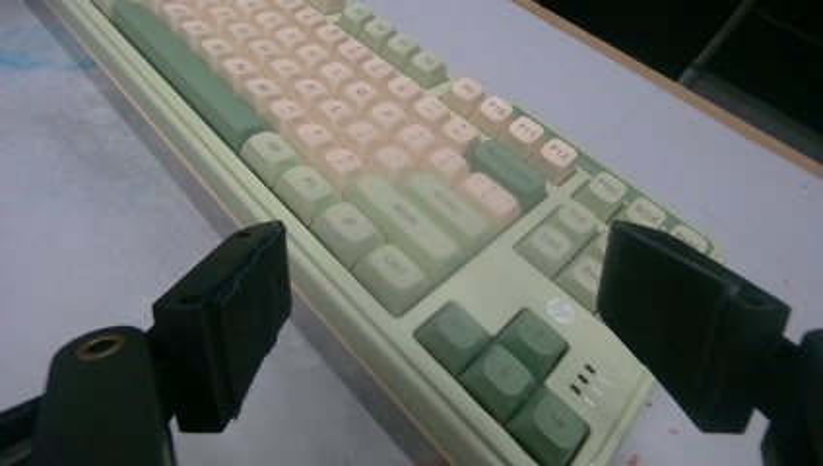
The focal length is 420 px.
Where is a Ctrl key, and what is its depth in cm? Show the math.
Position in the image: (389, 276)
Edge pixels: (371, 253), (415, 302)
Apparent size = √((415 − 371)² + (302 − 253)²) = 66 px
True size ≈ 2.2 cm
Distance from the camera = focal length × true size / apparent size = 420 × 2.2 / 66 = 14.0 cm
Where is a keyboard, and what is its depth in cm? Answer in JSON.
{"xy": [447, 208], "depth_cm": 16.4}
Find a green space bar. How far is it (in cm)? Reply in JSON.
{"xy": [231, 121], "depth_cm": 17.1}
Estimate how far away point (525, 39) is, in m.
0.38
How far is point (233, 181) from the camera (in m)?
0.16
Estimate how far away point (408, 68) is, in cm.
22.5
